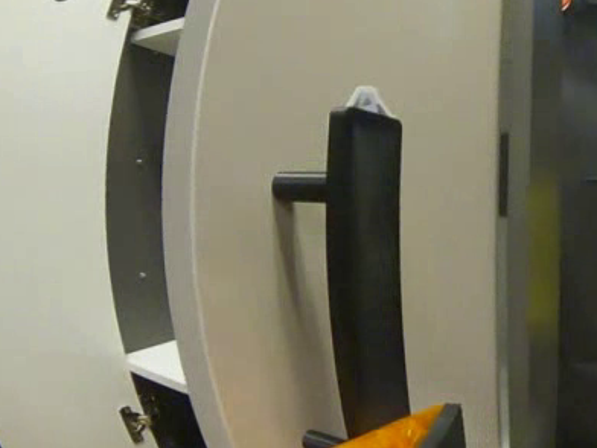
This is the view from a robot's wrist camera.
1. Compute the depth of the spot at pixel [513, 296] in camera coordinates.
0.310 m.
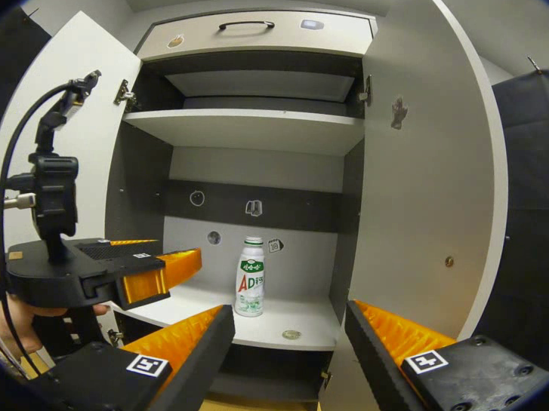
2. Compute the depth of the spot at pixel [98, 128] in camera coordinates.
0.322 m.
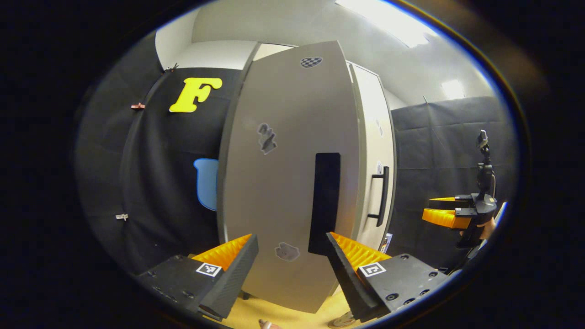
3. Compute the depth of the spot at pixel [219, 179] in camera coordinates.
0.314 m.
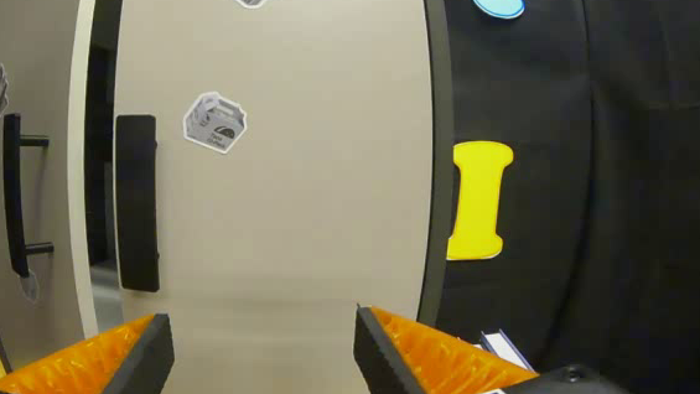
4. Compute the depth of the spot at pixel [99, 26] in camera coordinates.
0.430 m.
